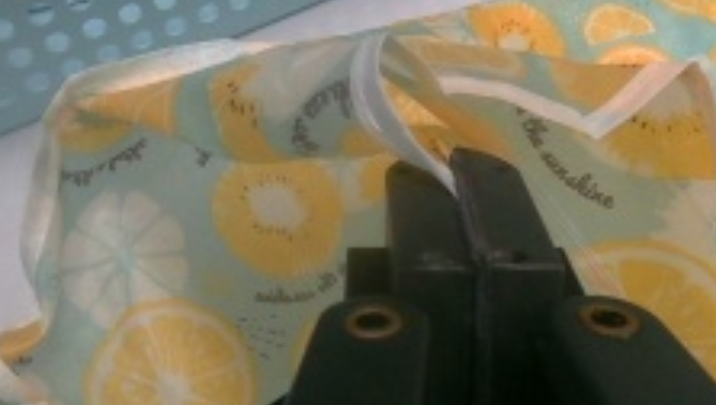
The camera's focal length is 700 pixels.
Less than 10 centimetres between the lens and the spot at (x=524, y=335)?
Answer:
yes
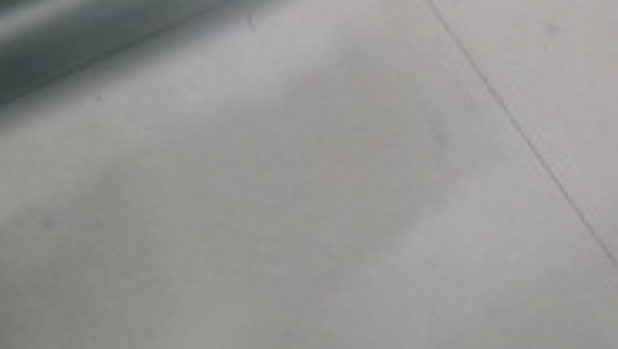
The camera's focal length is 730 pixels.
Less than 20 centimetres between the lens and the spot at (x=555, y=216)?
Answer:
yes
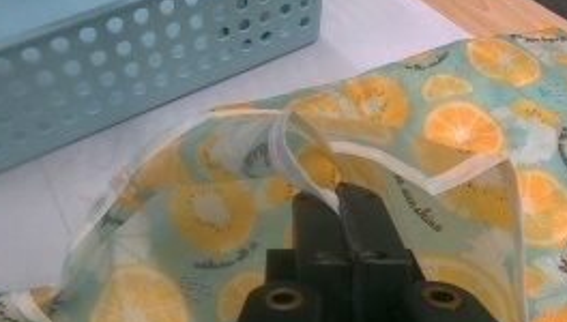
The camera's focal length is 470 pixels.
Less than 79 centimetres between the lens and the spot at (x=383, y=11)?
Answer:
yes
